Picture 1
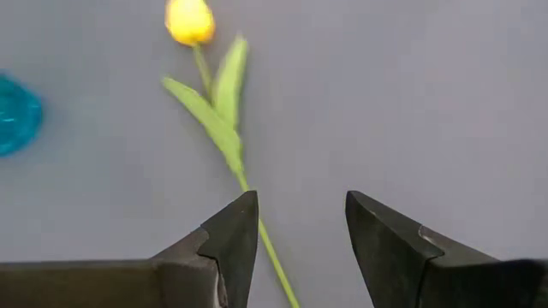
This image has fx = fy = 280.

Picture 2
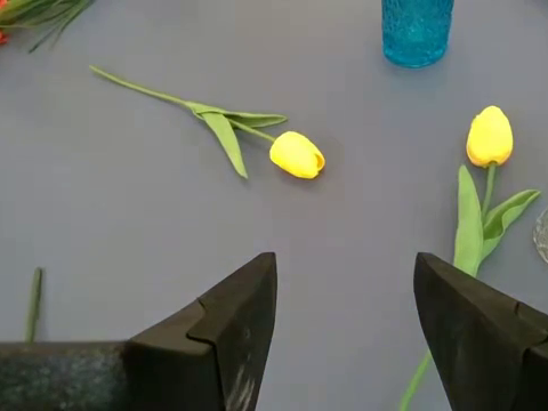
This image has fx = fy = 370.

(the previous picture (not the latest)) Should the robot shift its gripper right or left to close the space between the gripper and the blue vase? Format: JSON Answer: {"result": "left"}
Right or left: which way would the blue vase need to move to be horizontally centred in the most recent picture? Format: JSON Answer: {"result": "left"}
